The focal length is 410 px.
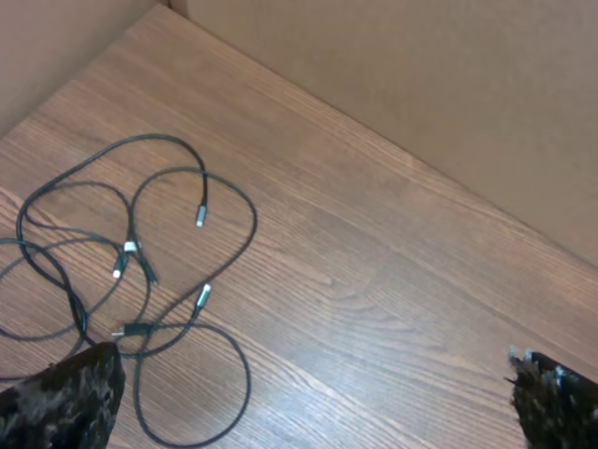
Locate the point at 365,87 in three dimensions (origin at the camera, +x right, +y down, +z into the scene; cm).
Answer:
(10.0, -20.4, 60.0)

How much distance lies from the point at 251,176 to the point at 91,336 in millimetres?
286

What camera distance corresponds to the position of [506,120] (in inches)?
20.32

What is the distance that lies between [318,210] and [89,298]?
0.32 metres

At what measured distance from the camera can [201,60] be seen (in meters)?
0.66

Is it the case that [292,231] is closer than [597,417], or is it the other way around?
[597,417]

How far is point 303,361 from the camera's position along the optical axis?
0.51 metres

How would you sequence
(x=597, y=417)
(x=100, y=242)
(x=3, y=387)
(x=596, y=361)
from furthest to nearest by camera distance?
(x=596, y=361), (x=100, y=242), (x=3, y=387), (x=597, y=417)

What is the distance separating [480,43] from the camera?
1.493 feet

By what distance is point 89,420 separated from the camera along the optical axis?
8.6cm

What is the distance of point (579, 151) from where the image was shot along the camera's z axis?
49.2cm

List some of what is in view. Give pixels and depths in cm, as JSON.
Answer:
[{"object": "plain beige wall", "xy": [487, 100], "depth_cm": 50.8}]

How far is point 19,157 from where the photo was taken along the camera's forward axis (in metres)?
0.55

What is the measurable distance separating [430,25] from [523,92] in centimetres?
13.9

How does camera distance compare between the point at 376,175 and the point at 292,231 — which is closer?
the point at 292,231

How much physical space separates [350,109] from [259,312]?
1.152 feet

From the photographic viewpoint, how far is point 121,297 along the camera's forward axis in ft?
1.66

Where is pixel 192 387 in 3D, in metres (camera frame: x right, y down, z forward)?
(-0.124, 0.191, 0.483)
